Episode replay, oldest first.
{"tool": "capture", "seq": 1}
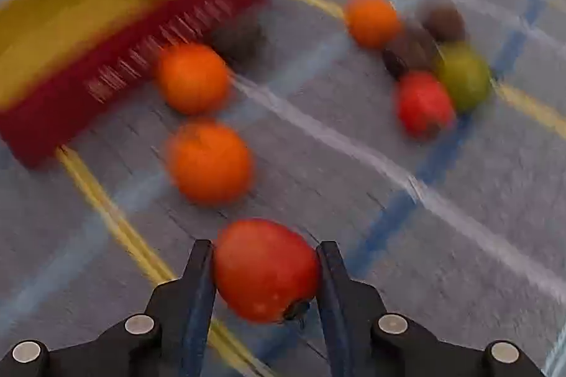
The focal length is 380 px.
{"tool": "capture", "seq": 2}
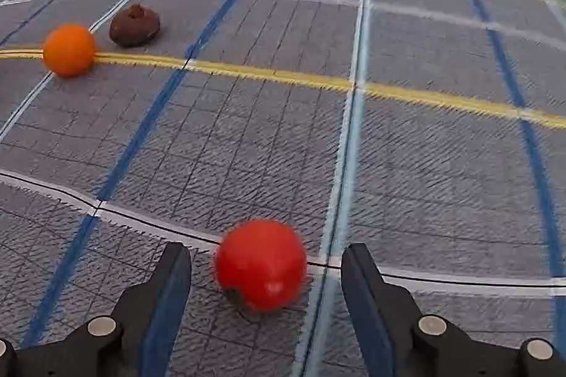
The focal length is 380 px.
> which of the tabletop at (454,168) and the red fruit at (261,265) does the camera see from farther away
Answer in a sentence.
Of the tabletop at (454,168) and the red fruit at (261,265), the more distant from the viewpoint is the tabletop.
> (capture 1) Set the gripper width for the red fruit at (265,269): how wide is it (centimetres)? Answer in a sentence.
The span of the red fruit at (265,269) from edge to edge is 2.9 cm.
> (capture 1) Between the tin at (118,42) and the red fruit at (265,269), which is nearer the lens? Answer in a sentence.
Looking at the red fruit at (265,269) and the tin at (118,42), what sits nearer the lens is the red fruit.
